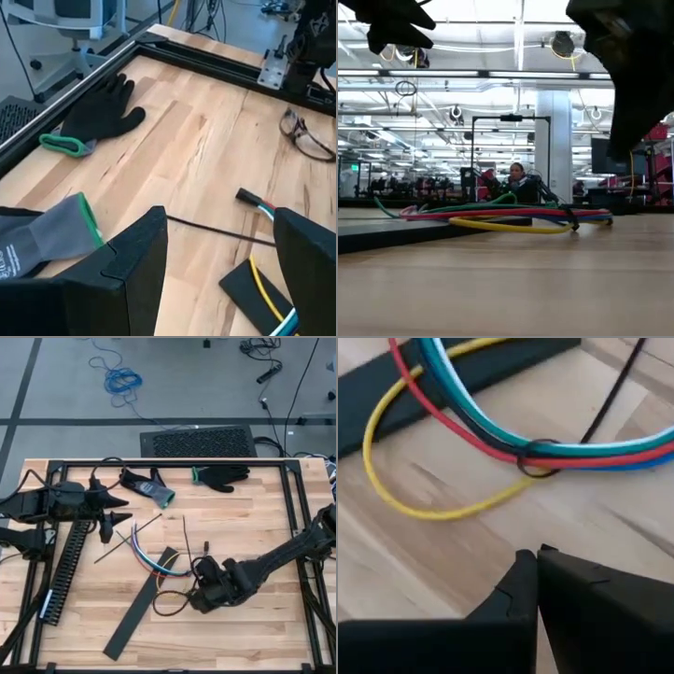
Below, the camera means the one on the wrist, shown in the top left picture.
For the arm to point straight at the loose black ziptie @ [218, 232], its up/down shift in the gripper's own frame is six inches down.
Along the gripper's pointing direction, the loose black ziptie @ [218, 232] lies ahead of the fingertips by ten inches.
